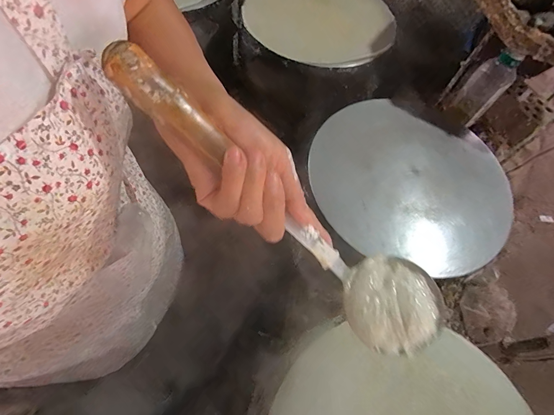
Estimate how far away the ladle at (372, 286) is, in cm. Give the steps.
Edges: (125, 41), (427, 343)
True size ≈ 36.1 cm
Apparent size = sqrt((427 - 125)^2 + (343 - 41)^2) = 427 px
Focal length ≈ 320 px
Depth = focal length * true size / apparent size = 320 * 36.1 / 427 = 27.1 cm
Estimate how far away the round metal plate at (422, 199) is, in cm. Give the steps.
Edges: (310, 188), (510, 188)
True size ≈ 36.5 cm
Apparent size = 510 - 310 = 200 px
Depth = focal length * true size / apparent size = 320 * 36.5 / 200 = 58.4 cm
